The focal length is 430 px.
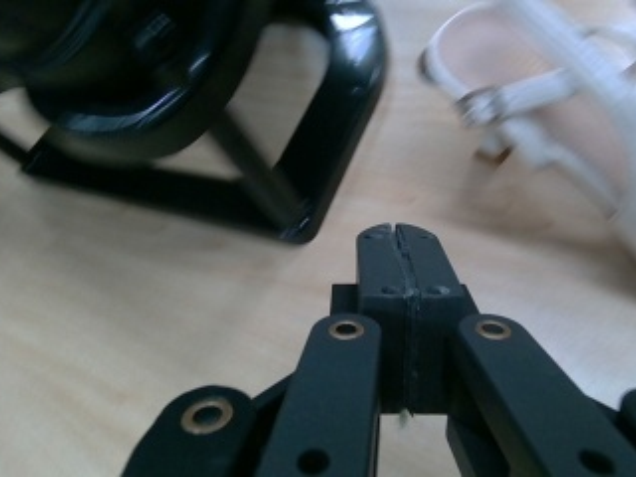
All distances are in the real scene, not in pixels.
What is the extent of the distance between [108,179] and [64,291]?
0.259ft

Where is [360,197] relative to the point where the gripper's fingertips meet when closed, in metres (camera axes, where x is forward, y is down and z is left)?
(0.126, -0.031, -0.004)

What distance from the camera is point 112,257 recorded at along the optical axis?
286 millimetres

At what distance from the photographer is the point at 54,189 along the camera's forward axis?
1.137ft

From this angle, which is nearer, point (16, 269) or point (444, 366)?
point (444, 366)

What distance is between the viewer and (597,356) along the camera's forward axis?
158 millimetres

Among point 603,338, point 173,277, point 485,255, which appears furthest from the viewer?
point 173,277

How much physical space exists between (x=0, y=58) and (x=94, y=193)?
171 millimetres

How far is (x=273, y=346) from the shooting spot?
21.2cm

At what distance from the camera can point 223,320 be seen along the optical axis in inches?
9.07

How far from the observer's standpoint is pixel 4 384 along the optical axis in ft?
0.869

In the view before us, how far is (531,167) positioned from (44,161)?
13.60 inches

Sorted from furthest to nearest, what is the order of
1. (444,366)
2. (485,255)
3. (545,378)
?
(485,255) > (444,366) > (545,378)

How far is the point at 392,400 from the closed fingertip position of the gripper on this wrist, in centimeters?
3.7

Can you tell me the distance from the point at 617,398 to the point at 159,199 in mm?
260

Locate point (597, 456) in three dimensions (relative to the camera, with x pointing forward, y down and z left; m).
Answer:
(0.045, 0.024, -0.031)

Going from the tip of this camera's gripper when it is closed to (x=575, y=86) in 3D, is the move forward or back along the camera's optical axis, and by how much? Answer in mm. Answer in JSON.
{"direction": "forward", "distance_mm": 27}

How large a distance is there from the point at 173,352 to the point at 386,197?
0.454 ft

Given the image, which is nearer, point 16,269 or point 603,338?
point 603,338

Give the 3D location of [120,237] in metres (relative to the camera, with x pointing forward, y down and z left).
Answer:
(0.292, -0.001, 0.128)

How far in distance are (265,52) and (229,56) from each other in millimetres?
203

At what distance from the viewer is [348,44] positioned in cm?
28.6

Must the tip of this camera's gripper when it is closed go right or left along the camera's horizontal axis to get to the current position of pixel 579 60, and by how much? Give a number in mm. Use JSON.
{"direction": "right", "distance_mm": 66}

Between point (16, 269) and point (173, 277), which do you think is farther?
point (16, 269)

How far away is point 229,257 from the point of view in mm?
250

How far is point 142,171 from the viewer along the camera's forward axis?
299 millimetres

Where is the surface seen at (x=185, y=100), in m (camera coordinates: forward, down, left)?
(0.155, -0.048, 0.045)
